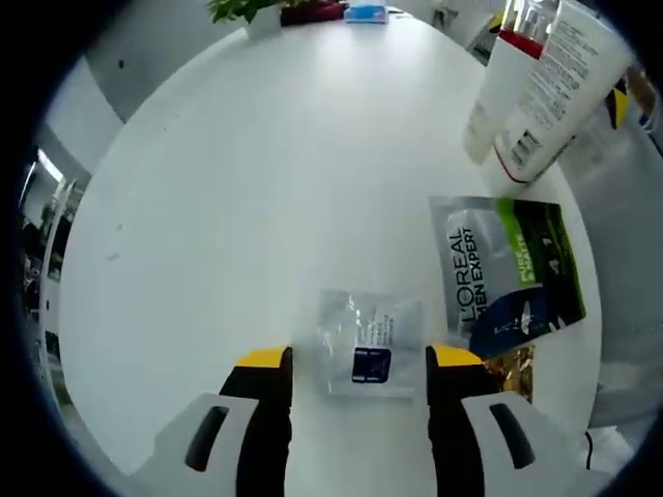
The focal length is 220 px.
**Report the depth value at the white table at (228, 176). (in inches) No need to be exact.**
That's 7 in.

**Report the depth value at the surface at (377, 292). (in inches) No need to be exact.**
That's 5 in.

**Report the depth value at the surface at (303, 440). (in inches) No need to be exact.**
That's 4 in.

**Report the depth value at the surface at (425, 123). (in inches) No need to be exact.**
That's 7 in.

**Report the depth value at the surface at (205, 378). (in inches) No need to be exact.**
That's 5 in.

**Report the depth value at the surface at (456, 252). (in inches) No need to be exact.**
That's 5 in.

